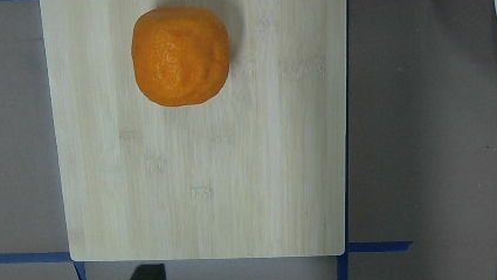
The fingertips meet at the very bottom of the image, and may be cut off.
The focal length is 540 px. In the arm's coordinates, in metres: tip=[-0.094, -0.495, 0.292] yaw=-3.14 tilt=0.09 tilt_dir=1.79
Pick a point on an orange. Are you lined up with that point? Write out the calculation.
Orange: at (179, 43)
Spot straight below the gripper: (295, 81)
Offset right in the picture ~ -0.081 m
Offset up in the picture ~ 0.042 m
Picture right, in the arm's axes = (cos(yaw), sin(yaw)) = (cos(-3.14), sin(-3.14)) = (-1.000, -0.002)
Picture up, in the arm's axes = (-sin(yaw), cos(yaw)) = (0.002, -1.000)
Move = offset right * picture right + offset up * picture up = -0.081 * (-1.000, -0.002) + 0.042 * (0.002, -1.000) = (0.081, -0.042) m
New position = tip + move = (-0.094, -0.495) + (0.081, -0.042) = (-0.013, -0.537) m
Length of the move = sqrt(0.081**2 + (-0.042)**2) = 0.091 m
Lined up (within 0.02 m)? 0.091 >= 0.02, so no
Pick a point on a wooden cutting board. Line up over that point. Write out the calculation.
Wooden cutting board: at (233, 176)
Spot straight below the gripper: (295, 81)
Offset right in the picture ~ -0.054 m
Offset up in the picture ~ -0.082 m
Picture right, in the arm's axes = (cos(yaw), sin(yaw)) = (cos(-3.14), sin(-3.14)) = (-1.000, -0.002)
Picture up, in the arm's axes = (-sin(yaw), cos(yaw)) = (0.002, -1.000)
Move = offset right * picture right + offset up * picture up = -0.054 * (-1.000, -0.002) + (-0.082) * (0.002, -1.000) = (0.054, 0.082) m
New position = tip + move = (-0.094, -0.495) + (0.054, 0.082) = (-0.040, -0.413) m
Length of the move = sqrt(0.054**2 + 0.082**2) = 0.098 m
Lined up before moving (within 0.02 m)? 0.098 >= 0.02, so no
